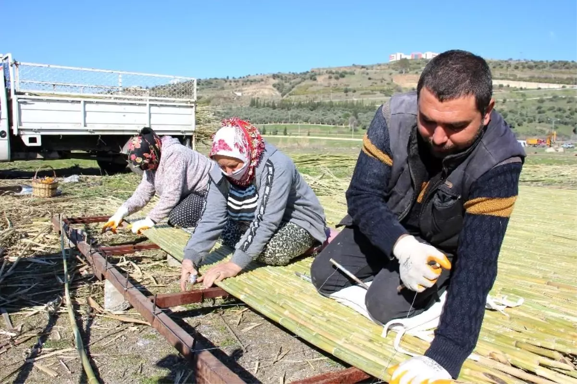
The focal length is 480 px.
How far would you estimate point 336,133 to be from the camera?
90.5ft

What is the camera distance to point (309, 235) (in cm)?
319

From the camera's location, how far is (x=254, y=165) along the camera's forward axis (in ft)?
9.39

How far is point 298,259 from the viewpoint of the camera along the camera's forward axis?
10.7 ft

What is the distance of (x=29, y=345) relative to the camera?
8.44 ft

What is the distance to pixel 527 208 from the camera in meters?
5.55

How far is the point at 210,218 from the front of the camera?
10.0ft

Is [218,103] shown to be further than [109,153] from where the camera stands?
Yes

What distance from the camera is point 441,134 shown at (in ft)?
5.75

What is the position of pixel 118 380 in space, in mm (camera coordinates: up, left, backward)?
(-878, 792, -2246)

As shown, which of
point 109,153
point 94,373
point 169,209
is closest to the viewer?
point 94,373

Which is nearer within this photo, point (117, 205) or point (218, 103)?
point (117, 205)

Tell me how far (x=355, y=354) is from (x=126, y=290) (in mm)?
1324

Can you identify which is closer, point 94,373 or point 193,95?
point 94,373

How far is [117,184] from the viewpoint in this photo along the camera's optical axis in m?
8.23

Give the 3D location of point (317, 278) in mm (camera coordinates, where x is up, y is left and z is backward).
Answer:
(-458, -155, -2574)

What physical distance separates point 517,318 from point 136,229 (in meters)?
2.74

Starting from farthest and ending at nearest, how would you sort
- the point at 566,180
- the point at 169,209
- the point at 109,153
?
the point at 109,153
the point at 566,180
the point at 169,209

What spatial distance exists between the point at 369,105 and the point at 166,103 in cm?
3431

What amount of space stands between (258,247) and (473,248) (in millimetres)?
1309

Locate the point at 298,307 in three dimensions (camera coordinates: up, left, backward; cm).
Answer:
(-57, -5, -237)

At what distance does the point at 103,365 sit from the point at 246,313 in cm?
93

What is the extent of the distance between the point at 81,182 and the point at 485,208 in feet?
25.6
